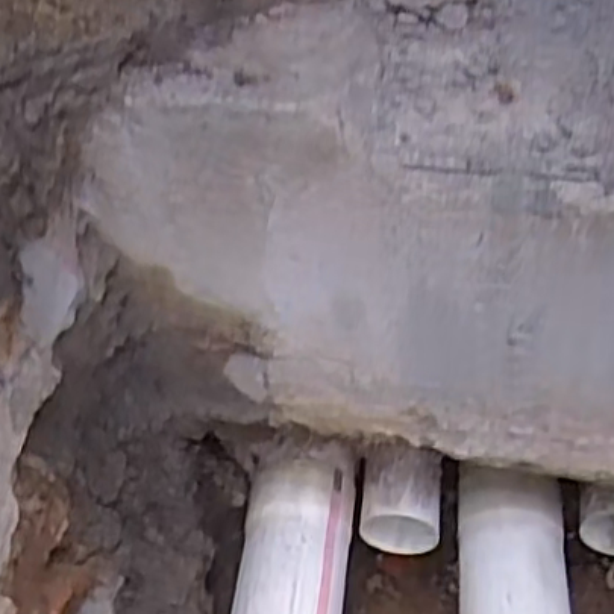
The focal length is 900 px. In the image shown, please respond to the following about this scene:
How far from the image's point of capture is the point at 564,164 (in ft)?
2.24

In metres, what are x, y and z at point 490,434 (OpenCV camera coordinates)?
(0.180, 0.125, 0.882)

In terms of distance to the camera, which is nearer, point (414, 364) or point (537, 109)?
point (537, 109)

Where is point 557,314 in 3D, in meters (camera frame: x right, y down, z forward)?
(0.215, 0.006, 0.771)

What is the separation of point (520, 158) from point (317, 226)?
17.2cm

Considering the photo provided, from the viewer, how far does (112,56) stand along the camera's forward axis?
0.69 m

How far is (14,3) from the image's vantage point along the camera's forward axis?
0.67 metres

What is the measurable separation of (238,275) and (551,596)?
46.4 centimetres

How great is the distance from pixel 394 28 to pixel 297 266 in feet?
0.71

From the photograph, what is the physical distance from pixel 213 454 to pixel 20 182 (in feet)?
1.85

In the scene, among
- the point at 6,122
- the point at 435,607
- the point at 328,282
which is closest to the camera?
the point at 6,122

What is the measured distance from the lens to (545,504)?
1.00 metres

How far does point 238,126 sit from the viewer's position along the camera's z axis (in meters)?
0.68

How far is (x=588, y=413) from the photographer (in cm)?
84.7

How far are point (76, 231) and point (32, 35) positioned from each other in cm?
16.4

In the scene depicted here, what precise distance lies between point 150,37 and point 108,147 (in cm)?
9.2

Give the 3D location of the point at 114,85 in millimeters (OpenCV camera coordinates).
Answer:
(-148, -170, 687)

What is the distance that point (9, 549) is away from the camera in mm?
661

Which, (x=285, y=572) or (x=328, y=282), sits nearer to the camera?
(x=328, y=282)

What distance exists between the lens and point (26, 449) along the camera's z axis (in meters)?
0.70

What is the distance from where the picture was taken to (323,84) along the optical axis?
2.261 ft

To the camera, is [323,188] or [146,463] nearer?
[323,188]

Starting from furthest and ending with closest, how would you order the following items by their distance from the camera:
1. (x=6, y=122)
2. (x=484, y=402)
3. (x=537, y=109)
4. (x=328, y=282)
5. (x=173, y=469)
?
1. (x=173, y=469)
2. (x=484, y=402)
3. (x=328, y=282)
4. (x=537, y=109)
5. (x=6, y=122)
